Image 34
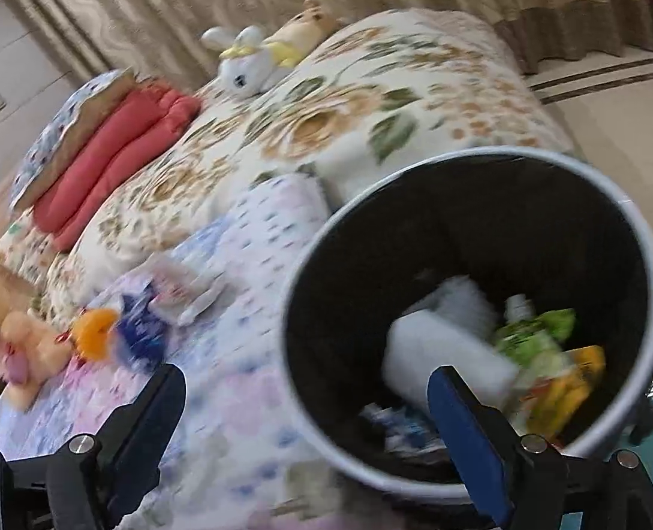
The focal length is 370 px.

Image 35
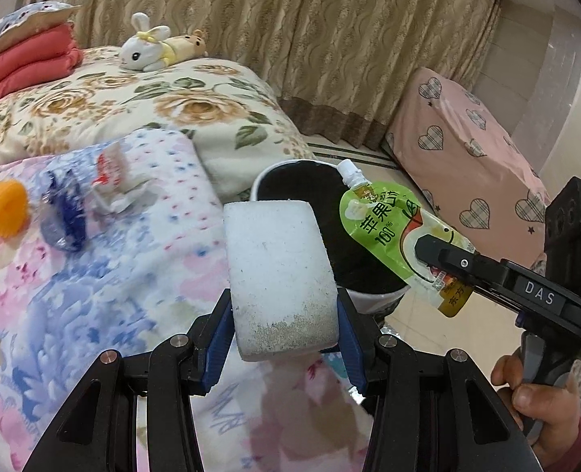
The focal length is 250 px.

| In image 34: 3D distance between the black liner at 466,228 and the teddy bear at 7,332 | 0.620 m. |
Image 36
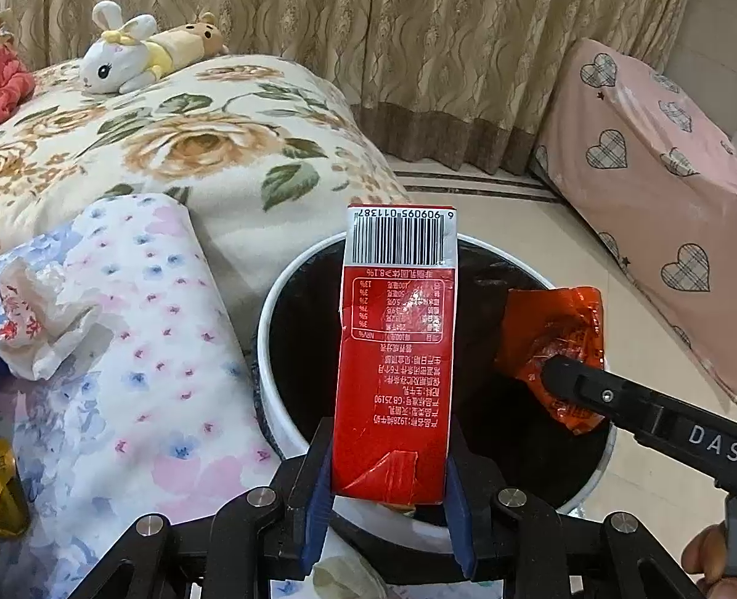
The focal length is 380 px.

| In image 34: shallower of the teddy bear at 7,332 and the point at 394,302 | The point at 394,302. |
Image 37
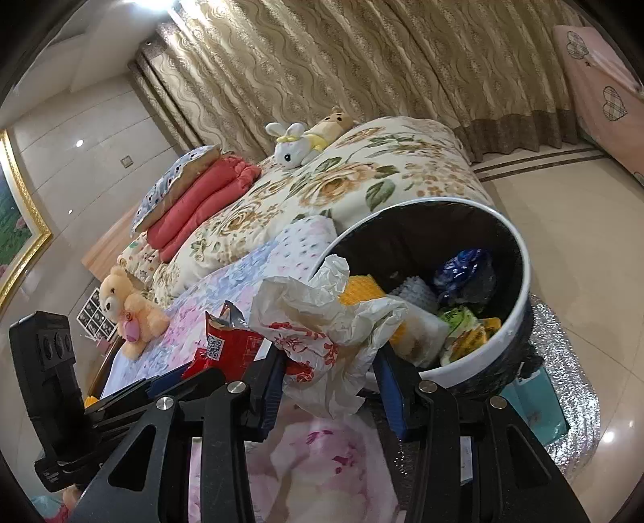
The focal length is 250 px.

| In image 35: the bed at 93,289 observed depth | 0.156 m. |
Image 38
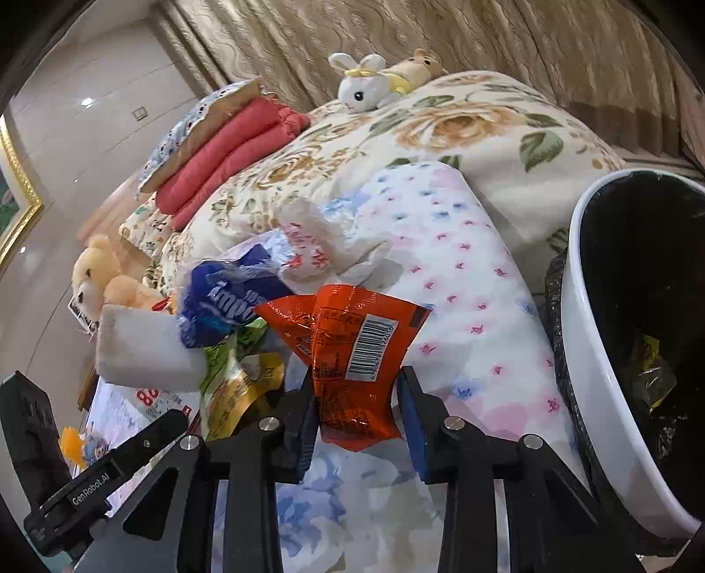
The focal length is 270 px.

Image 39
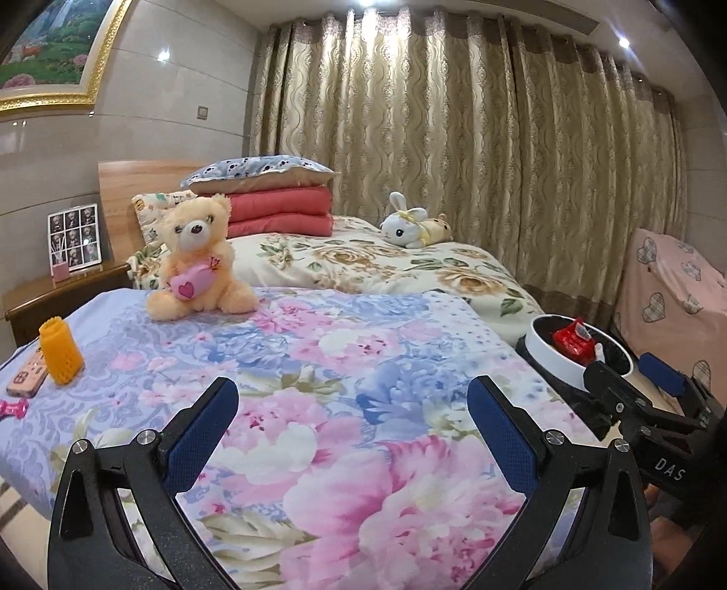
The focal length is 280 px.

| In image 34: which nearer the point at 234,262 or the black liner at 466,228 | The black liner at 466,228. |
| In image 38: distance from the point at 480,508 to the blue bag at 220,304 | 0.160 m. |
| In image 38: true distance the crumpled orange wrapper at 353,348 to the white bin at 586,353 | 0.085 m. |
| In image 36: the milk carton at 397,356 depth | 0.099 m. |
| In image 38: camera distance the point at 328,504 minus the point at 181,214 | -0.669 m. |
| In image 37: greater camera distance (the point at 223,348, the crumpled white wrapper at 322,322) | The point at 223,348. |
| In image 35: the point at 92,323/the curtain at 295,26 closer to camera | The point at 92,323. |
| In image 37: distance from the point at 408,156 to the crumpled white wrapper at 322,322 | 0.467 m. |
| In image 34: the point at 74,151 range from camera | 0.824 m. |
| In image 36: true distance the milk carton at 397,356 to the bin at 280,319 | 0.103 m. |
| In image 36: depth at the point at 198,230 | 0.348 m. |
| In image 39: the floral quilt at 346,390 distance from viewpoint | 0.287 m. |
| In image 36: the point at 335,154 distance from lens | 0.405 m. |
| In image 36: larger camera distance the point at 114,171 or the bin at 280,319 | The point at 114,171. |
